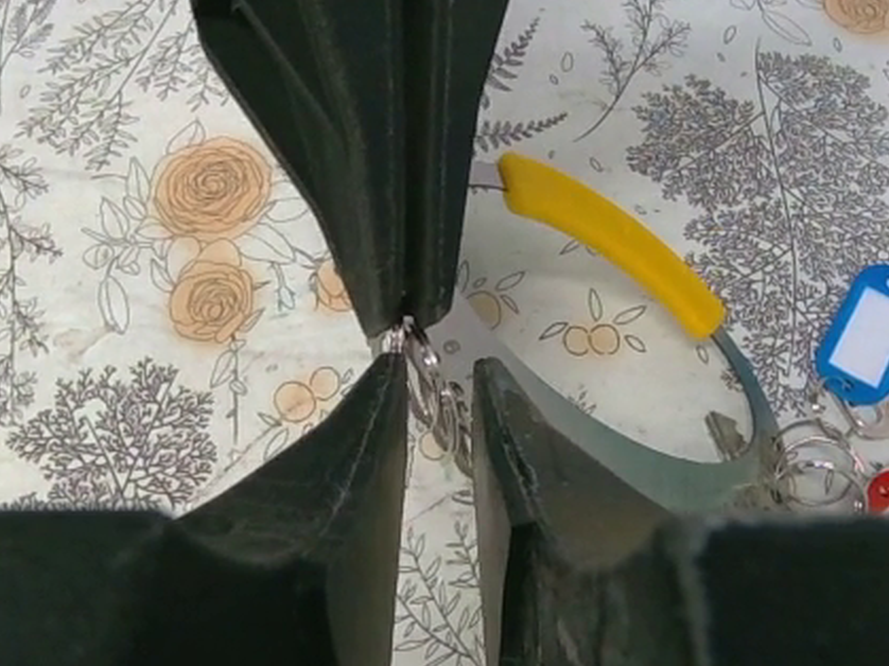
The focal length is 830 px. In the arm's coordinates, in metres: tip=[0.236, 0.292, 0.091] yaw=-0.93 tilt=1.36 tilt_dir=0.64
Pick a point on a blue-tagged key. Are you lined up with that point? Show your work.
Blue-tagged key: pixel (875, 327)
Where the gripper would land, going straight down: (451, 490)
Gap right in the picture ~ 0.122 m
Gap up in the picture ~ 0.044 m
Picture right, in the arm's axes = (cos(yaw), sin(yaw)) = (cos(-0.93), sin(-0.93)) = (0.598, -0.802)
Picture up, in the arm's axes = (-sin(yaw), cos(yaw)) = (0.802, 0.598)
Move = gap right * picture right + gap up * picture up = 0.122 * (0.598, -0.802) + 0.044 * (0.802, 0.598) = (0.108, -0.072) m
Target = tip + move = (0.236, 0.292) + (0.108, -0.072) = (0.344, 0.220) m
Length of the move = sqrt(0.108**2 + (-0.072)**2) = 0.130 m
Lined up (within 0.02 m)? 0.130 >= 0.02, so no
